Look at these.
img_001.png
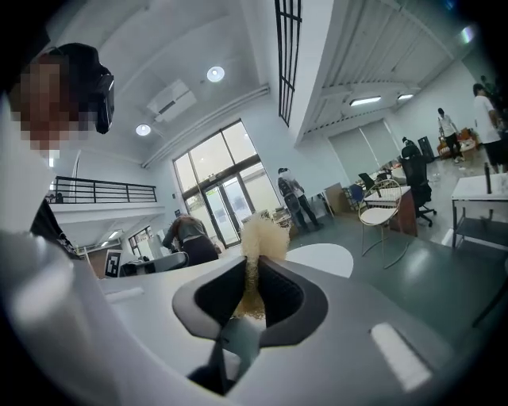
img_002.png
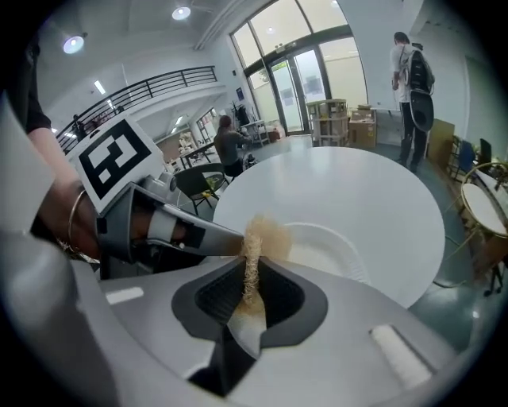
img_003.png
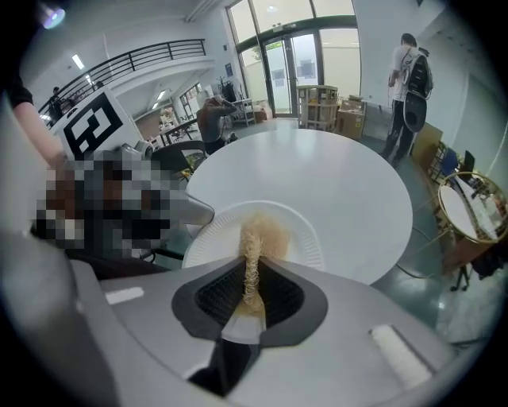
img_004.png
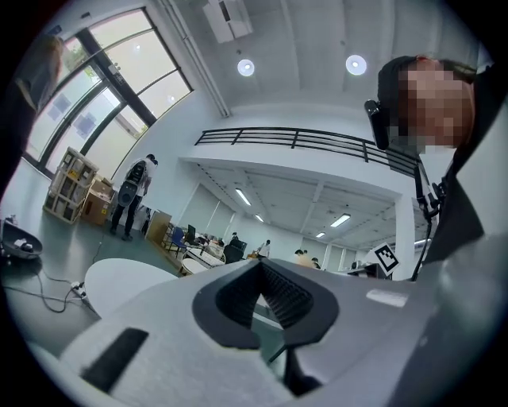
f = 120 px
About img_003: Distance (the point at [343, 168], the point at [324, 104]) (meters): 2.1
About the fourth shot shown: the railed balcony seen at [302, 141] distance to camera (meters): 2.4
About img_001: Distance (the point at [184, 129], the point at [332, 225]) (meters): 5.9
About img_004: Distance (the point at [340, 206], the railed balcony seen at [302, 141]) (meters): 2.0
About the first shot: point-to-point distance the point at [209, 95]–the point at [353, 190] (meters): 5.7
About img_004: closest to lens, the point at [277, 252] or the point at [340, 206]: point at [340, 206]
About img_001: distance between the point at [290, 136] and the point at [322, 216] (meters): 2.8
